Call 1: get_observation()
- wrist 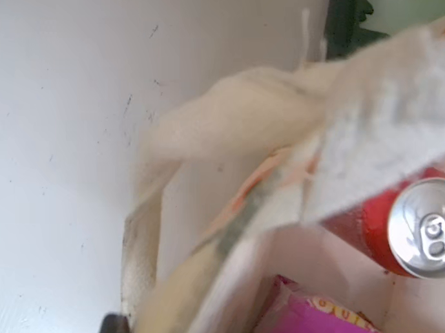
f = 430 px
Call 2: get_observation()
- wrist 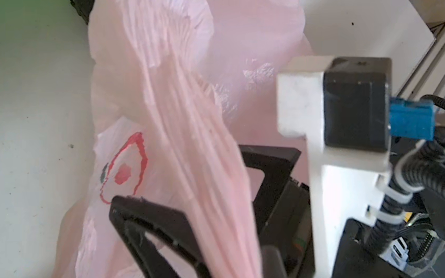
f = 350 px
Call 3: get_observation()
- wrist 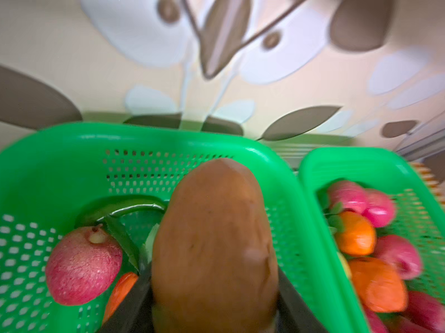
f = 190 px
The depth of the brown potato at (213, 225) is 7 cm.
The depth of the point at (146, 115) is 20 cm.
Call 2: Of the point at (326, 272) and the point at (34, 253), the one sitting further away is the point at (34, 253).
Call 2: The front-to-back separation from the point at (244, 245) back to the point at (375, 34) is 39 cm.
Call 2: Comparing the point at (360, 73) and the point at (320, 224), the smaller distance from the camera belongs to the point at (360, 73).
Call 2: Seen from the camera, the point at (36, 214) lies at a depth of 32 cm.
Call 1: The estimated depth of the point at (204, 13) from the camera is 38 cm.
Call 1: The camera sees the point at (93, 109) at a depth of 35 cm.
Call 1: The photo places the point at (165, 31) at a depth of 37 cm.
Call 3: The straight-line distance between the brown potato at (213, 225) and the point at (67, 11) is 16 cm.
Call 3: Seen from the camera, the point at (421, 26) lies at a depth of 19 cm.
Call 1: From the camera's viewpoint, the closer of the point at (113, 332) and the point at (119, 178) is the point at (113, 332).
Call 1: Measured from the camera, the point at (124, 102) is 36 cm away.
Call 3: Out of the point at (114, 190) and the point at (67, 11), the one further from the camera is the point at (114, 190).
